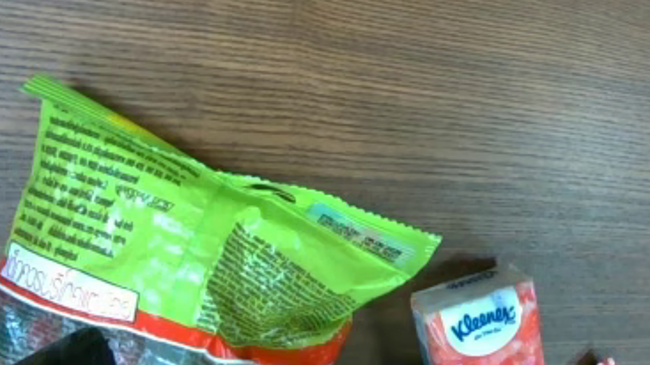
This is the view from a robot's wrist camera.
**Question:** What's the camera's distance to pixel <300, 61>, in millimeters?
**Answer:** 234 mm.

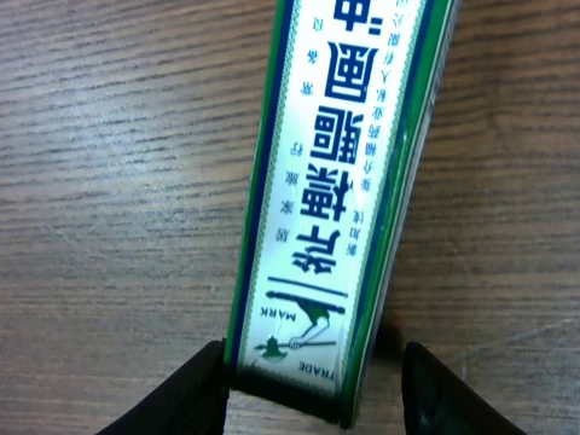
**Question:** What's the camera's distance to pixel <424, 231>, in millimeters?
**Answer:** 93 mm.

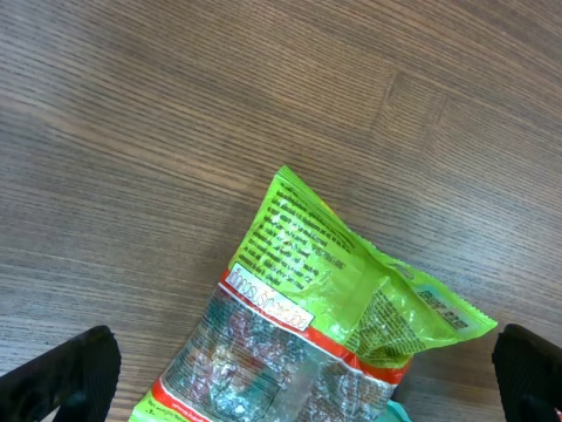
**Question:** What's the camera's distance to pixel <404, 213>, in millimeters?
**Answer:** 234 mm.

